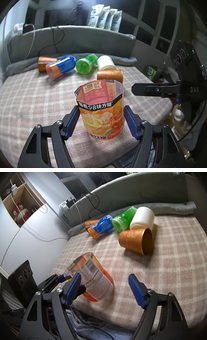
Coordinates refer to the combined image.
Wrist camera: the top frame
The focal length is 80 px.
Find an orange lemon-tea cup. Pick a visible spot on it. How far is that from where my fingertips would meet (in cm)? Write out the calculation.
Where the fingertips would meet: at (102, 106), depth: about 13.1 cm
Orange lemon-tea cup: at (102, 109), depth: about 9.3 cm
Ahead = object depth - fingertip depth = 9.3 - 13.1 = -3.8 cm
Right of the fingertips: about 0.1 cm
Down from the fingertips: about -0.6 cm
Total distance = sqrt(ahead^2 + right^2 + down^2) = sqrt((-3.8)^2 + 0.1^2 + (-0.6)^2) = 3.8 cm
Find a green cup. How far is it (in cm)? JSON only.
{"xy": [86, 64], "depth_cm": 29.0}
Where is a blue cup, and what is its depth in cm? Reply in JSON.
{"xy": [62, 66], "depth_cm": 25.9}
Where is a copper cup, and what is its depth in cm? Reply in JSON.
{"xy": [110, 75], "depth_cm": 25.3}
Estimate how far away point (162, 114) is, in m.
0.222
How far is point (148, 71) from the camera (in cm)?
68.2
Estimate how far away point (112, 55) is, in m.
0.478
